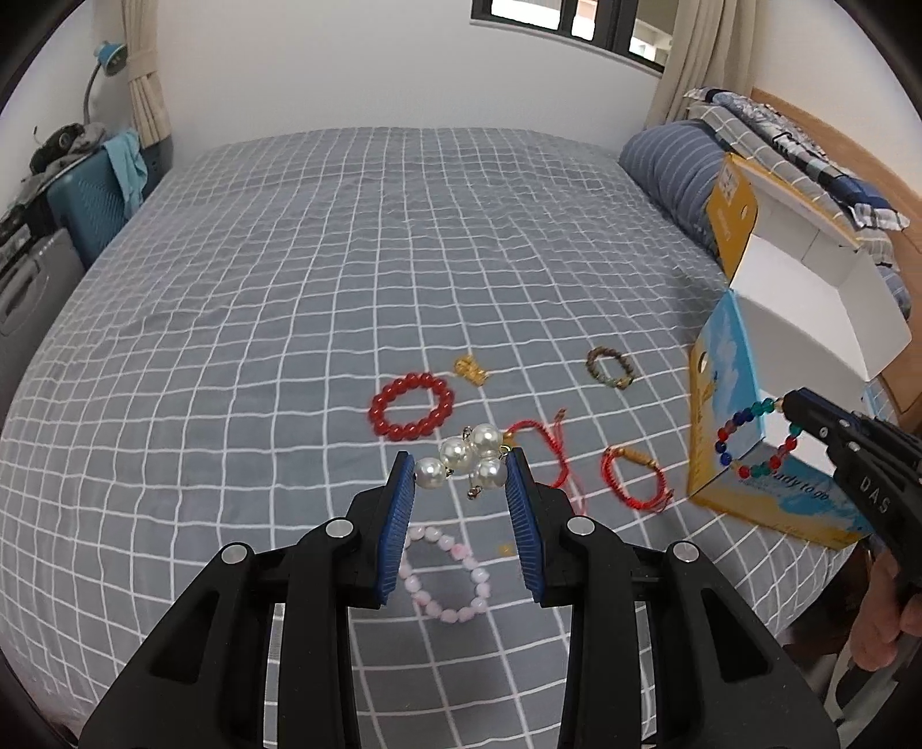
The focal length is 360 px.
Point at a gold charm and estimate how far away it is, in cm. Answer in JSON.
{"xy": [465, 365], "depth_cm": 35.3}
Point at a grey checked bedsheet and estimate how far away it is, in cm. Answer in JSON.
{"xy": [187, 412], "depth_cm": 27.5}
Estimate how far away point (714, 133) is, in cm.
59.6
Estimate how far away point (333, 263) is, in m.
0.468
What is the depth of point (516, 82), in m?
0.797
